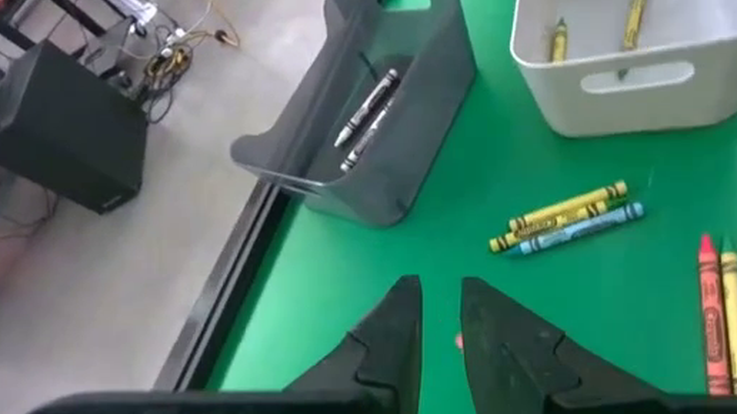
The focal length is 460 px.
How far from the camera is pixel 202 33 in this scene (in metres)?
2.790

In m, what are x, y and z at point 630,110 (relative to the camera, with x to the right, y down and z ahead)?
(0.164, -0.060, 0.278)

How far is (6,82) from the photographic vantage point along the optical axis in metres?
2.139

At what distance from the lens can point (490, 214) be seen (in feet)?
1.073

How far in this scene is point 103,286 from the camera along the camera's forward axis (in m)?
2.068

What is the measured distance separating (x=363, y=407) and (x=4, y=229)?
138.64 inches

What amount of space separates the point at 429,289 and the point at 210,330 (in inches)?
7.37

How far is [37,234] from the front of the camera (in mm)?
2609

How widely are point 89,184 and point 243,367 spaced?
2.150 meters

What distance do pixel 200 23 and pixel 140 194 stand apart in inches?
48.05

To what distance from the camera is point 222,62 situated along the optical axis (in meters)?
2.523

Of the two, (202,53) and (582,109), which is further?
(202,53)

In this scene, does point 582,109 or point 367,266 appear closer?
point 582,109

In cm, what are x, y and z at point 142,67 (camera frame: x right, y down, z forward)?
(-136.1, -84.0, 289.1)

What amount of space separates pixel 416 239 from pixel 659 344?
0.172 m

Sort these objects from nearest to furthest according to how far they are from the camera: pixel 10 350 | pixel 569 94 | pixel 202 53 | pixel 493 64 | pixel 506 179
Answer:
pixel 569 94
pixel 506 179
pixel 493 64
pixel 10 350
pixel 202 53

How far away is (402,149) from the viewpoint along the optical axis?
0.335 meters

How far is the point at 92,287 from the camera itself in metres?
2.106

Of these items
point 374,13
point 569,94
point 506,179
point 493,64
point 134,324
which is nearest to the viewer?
point 569,94

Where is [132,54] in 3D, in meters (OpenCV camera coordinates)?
(-1.475, -0.952, 3.004)

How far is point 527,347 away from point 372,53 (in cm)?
43.3

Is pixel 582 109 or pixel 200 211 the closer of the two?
pixel 582 109

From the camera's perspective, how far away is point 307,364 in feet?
1.120
